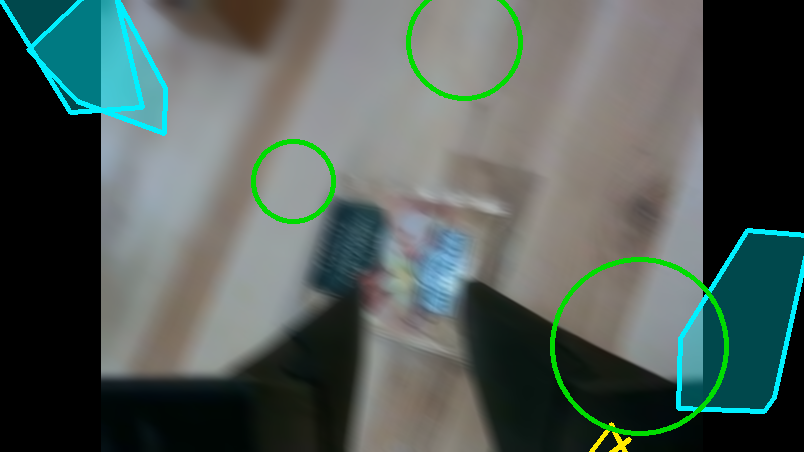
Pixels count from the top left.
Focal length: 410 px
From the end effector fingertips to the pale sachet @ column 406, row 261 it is 5.7 cm.
